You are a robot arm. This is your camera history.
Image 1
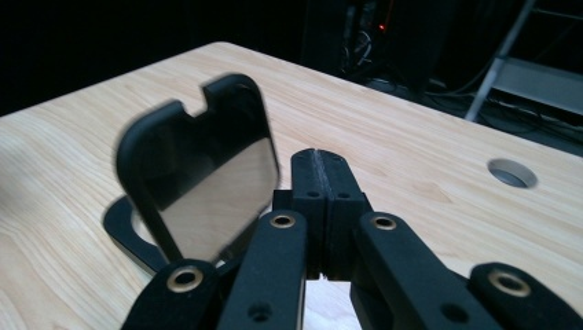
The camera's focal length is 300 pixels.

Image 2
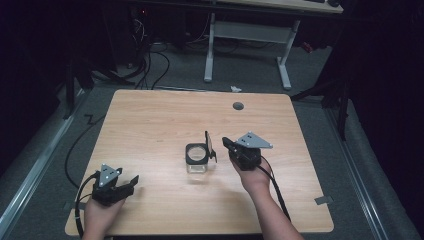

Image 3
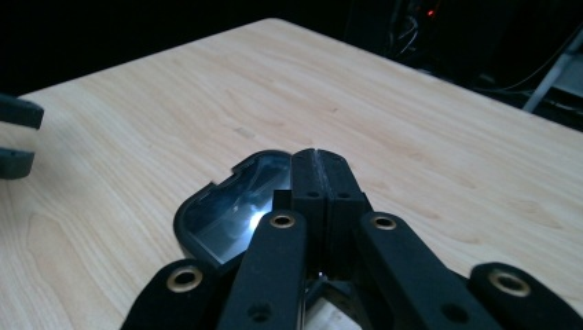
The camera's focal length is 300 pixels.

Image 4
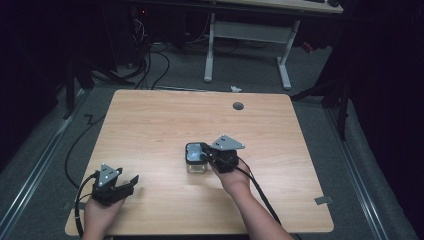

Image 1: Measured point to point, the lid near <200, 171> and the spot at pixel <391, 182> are 24 cm apart.
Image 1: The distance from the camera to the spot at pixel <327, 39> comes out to 147 cm.
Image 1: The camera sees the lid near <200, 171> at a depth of 12 cm.
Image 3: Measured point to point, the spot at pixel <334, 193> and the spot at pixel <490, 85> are 198 cm apart.
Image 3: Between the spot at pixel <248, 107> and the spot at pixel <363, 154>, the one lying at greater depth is the spot at pixel <248, 107>.
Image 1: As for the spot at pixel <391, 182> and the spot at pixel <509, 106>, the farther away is the spot at pixel <509, 106>.
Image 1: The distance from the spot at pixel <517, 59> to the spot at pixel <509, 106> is 49 cm.
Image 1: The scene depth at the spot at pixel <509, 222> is 28 cm.
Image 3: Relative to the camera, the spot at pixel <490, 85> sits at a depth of 167 cm.
